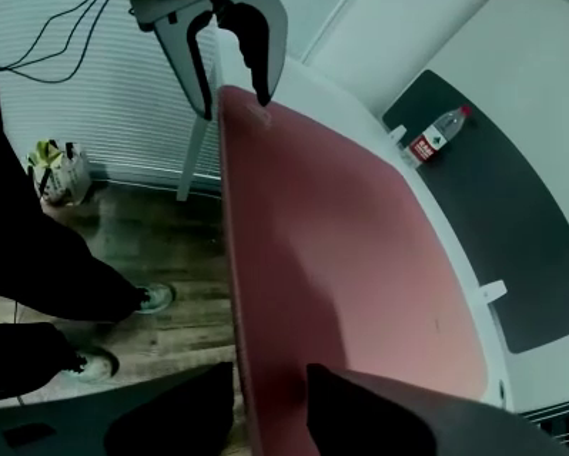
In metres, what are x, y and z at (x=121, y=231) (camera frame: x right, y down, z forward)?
(-0.738, -0.005, 0.833)

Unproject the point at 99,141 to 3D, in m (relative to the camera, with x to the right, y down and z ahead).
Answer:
(-0.823, -0.425, 0.767)

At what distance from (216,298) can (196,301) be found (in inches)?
3.59

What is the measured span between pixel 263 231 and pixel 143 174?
3.727 ft

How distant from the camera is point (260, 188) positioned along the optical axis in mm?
166

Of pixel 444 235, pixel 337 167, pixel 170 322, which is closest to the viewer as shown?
pixel 337 167

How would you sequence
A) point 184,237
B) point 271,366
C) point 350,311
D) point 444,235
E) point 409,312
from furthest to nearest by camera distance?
point 184,237, point 444,235, point 409,312, point 350,311, point 271,366

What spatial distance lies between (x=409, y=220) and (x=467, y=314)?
0.585ft

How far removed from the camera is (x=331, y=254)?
155 mm

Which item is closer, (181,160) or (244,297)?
(244,297)

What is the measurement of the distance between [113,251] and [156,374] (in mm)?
546

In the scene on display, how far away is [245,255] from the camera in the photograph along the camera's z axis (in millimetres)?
129

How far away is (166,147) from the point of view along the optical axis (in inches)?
36.77

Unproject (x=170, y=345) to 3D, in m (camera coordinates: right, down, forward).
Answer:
(-0.437, 0.441, 0.675)

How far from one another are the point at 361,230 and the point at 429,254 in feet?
0.569

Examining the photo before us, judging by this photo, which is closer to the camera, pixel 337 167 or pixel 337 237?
pixel 337 237

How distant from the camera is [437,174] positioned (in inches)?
22.27

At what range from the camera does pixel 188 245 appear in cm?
97.3

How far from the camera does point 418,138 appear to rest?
541mm

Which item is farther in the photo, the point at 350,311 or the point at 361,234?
the point at 361,234

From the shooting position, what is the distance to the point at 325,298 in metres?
0.134

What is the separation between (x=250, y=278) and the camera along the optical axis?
0.398 ft

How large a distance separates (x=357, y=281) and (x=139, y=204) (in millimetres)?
1129
